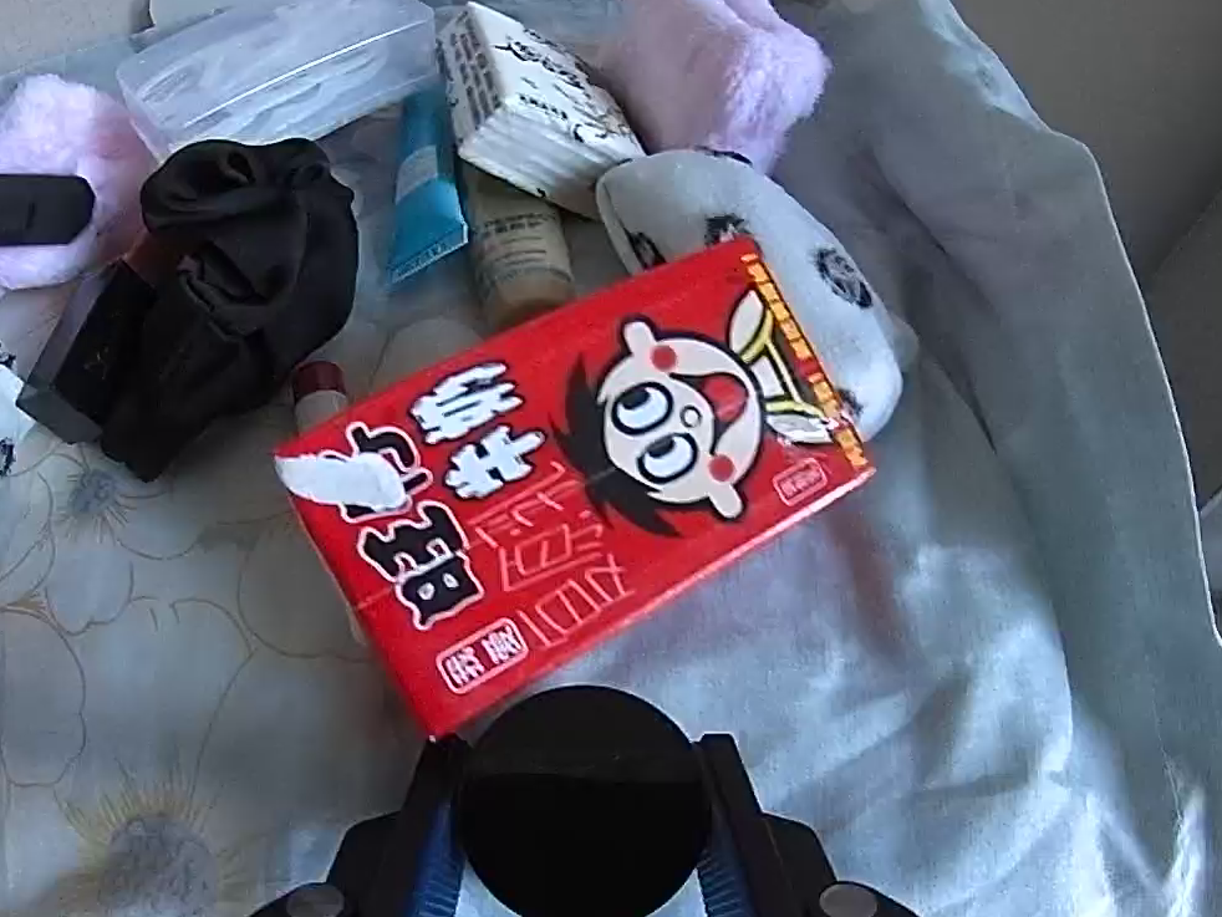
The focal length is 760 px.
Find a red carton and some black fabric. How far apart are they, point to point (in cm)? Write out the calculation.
Red carton: pixel (612, 448), depth ≈ 11.0 cm
Black fabric: pixel (260, 290), depth ≈ 13.0 cm
Offset in the image plane ≈ 7.5 cm
Depth offset = 13.0 - 11.0 = 2.0 cm
Straight-line distance = √(offset in the image plane² + depth offset²) = √(7.5² + 2.0²) = 7.8 cm
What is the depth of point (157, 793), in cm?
12.1
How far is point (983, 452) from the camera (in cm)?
14.5
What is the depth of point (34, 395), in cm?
12.9
